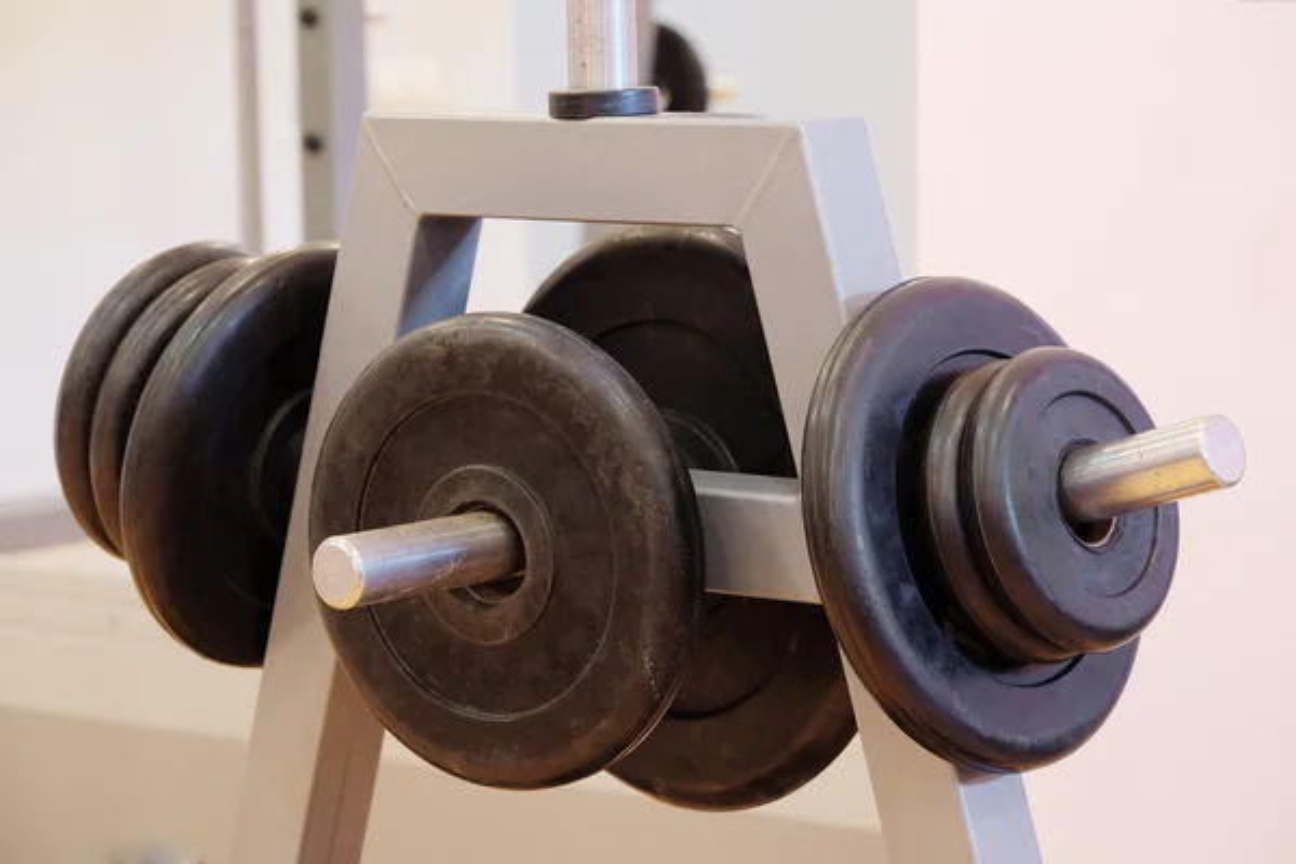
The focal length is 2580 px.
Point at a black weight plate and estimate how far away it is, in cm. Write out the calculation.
Pixel: (718, 424)
Edge pixels: (657, 230), (770, 800)
Span in the image = sqrt((770 - 657)**2 + (800 - 230)**2) = 581 px
Actual span ~ 35.5 cm
Distance from the camera = focal length * actual span / span in the image = 2580 * 35.5 / 581 = 157.6 cm
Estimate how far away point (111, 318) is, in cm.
169.1
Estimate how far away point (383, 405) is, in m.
1.469
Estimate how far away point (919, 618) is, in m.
1.336
